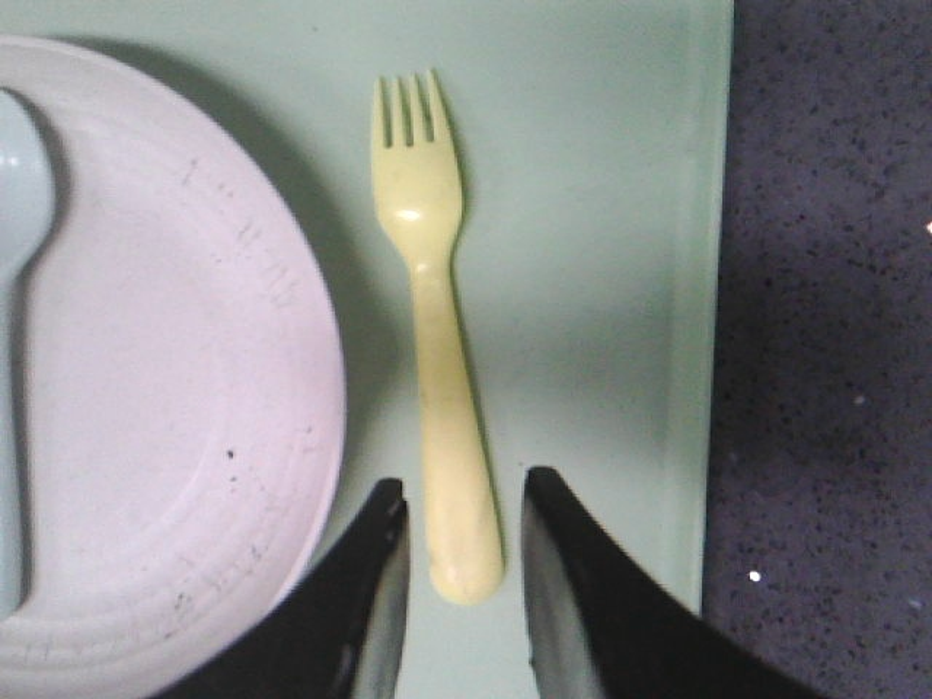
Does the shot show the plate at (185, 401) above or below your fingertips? above
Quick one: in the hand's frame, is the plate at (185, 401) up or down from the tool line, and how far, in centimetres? down 2.5 centimetres
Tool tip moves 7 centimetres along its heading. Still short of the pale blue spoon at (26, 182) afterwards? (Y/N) Y
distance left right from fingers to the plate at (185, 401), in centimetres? left 8.7 centimetres
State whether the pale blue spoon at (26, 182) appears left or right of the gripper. left
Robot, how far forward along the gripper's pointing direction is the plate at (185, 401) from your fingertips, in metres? 0.099 metres
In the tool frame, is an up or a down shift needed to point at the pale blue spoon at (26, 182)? up
